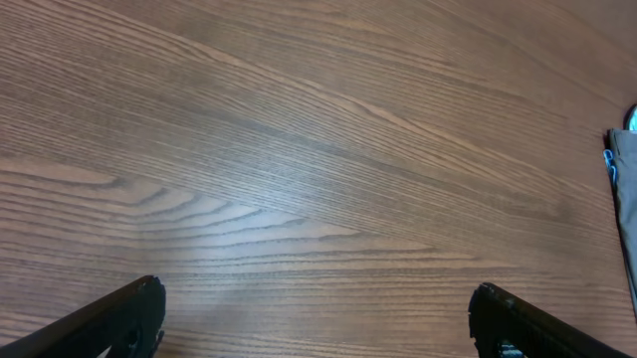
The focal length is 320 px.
Q1. Is the camera closer to the spot at <469, 15> than to the spot at <261, 175>? True or false?
A1. False

Q2. How far from the spot at <63, 226> is the spot at <469, 15>? Reply in plain English.
A2. The spot at <469, 15> and the spot at <63, 226> are 61.7 cm apart.

Q3. distance from camera to the spot at <516, 44>? Reply in plain English.
A3. The spot at <516, 44> has a depth from the camera of 56.4 cm.

Q4. what is distance of the spot at <63, 226> to the camera
Reply in plain English.
A4. From the viewpoint of this photo, the spot at <63, 226> is 26.8 cm away.

Q5. Find the distance between the spot at <525, 183> and the camera. Reply in plain English.
A5. From the lens, the spot at <525, 183> is about 49.7 cm away.

Q6. distance from camera to the spot at <108, 51>? Reply in plain English.
A6. From the viewpoint of this photo, the spot at <108, 51> is 31.0 cm away.

Q7. Please report the distance between the lens and the spot at <144, 75>. Reply in plain English.
A7. The camera is separated from the spot at <144, 75> by 31.8 cm.

